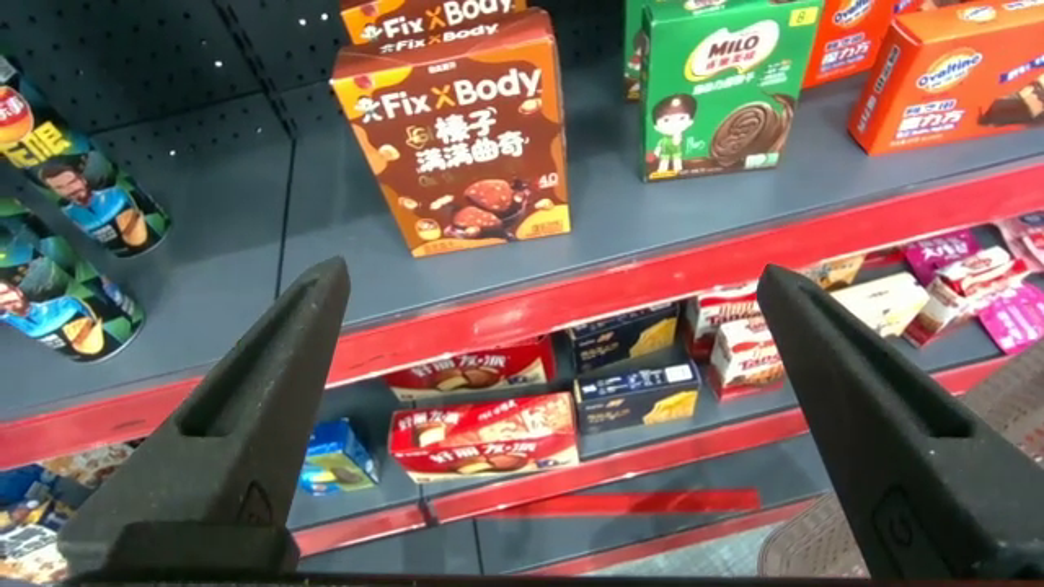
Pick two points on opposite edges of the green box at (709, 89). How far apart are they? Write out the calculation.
Real size ≈ 11.8 cm
Edge pixels: (640, 94), (801, 84)
Size in pixels = √((801 - 640)² + (94 - 84)²) = 161 px
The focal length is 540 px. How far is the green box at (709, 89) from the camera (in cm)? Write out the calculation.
Distance = focal length · real size / size in pixels = 540 · 11.8 / 161 = 39.6 cm
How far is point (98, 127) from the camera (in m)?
0.570
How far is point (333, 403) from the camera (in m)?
0.831
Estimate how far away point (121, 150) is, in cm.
59.0
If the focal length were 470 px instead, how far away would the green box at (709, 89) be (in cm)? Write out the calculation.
Distance = focal length · real size / size in pixels = 470 · 11.8 / 161 = 34.4 cm
